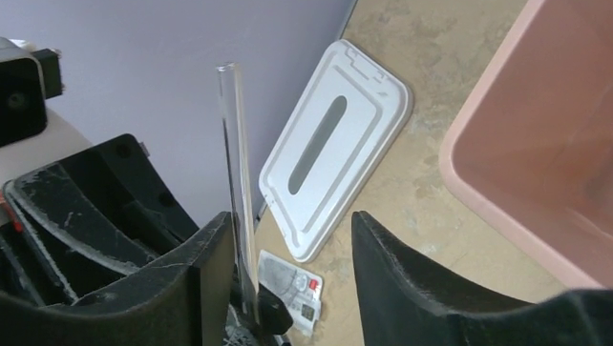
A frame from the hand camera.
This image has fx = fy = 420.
The distance between the lens and the point at (547,149) is 11.7 inches.
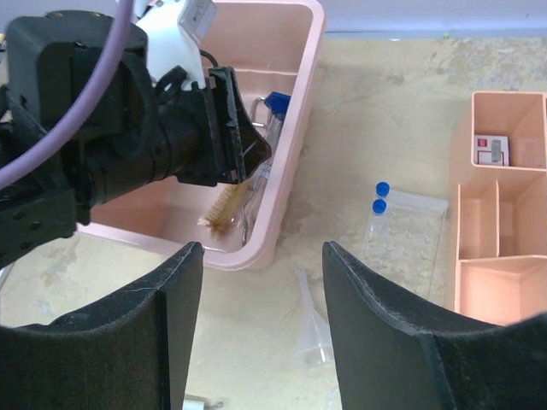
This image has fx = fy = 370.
The distance between the lens and the point at (501,336) is 1.7 inches.
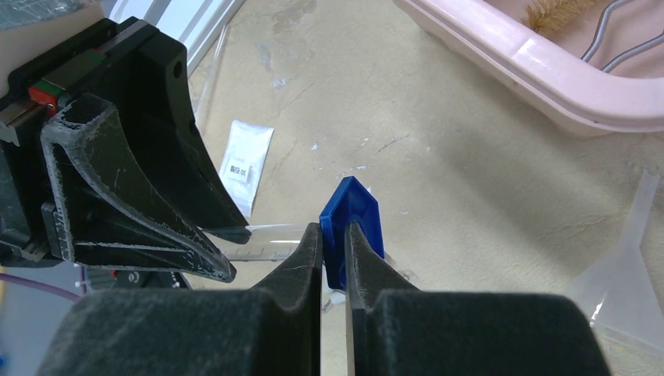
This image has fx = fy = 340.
The distance between the lens and the point at (312,146) is 12.9 inches.
